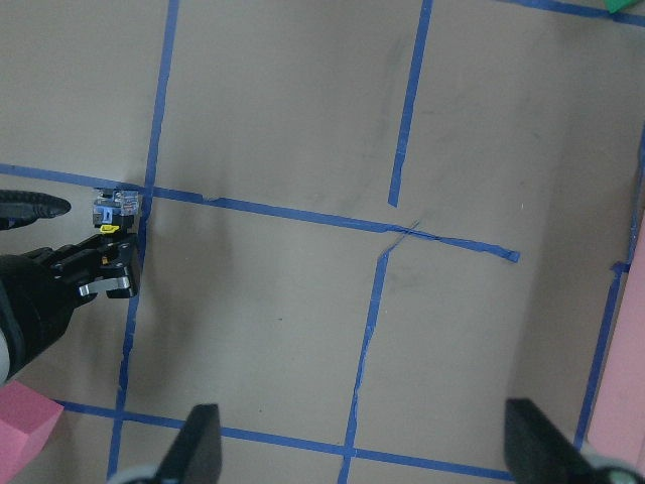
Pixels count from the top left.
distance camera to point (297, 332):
48.0 centimetres.
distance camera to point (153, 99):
45.9 centimetres.
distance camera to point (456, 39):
45.2 centimetres.
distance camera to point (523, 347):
48.0 centimetres.
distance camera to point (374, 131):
46.1 centimetres.
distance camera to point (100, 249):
39.9 centimetres.
